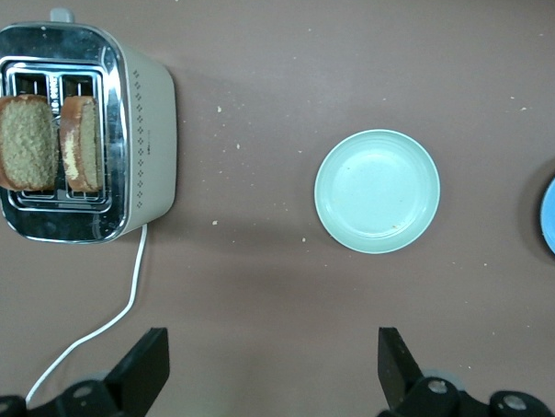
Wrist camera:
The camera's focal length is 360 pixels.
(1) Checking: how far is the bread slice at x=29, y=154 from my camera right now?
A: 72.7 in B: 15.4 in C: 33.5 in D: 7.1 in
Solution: B
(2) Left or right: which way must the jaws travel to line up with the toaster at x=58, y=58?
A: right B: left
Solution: B
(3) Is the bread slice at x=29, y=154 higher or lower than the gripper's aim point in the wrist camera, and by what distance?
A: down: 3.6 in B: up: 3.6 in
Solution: B
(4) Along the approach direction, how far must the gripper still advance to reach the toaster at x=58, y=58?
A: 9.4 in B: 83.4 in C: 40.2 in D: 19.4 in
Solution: A
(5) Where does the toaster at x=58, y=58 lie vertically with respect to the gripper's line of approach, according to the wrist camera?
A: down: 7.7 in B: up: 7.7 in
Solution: B
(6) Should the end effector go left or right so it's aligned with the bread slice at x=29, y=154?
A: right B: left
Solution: B
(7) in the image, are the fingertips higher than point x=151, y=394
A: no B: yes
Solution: B
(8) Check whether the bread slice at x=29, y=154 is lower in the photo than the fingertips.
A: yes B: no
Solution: B
